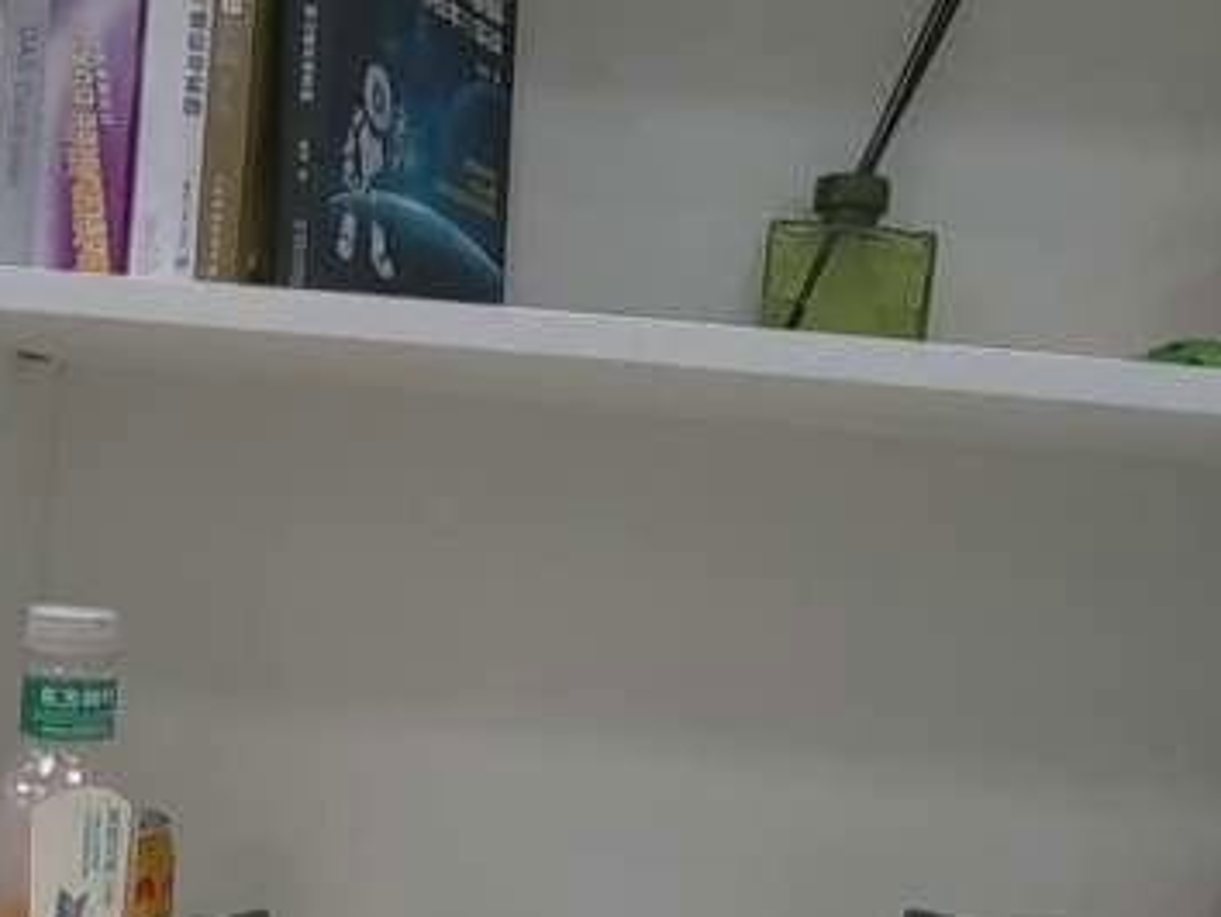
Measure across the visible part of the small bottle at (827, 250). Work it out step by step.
True span ≈ 8.7 cm
Opposite edges: (766, 244), (934, 261)
Span in the image = sqrt((934 - 766)^2 + (261 - 244)^2) = 169 px
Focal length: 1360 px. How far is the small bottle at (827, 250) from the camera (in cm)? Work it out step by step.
Distance = focal length * true span / span in the image = 1360 * 8.7 / 169 = 70.0 cm
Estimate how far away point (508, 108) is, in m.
0.742
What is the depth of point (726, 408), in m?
0.674
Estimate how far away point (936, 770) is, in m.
0.770
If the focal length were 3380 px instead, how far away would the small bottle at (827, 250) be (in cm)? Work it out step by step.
Distance = focal length * true span / span in the image = 3380 * 8.7 / 169 = 174.0 cm
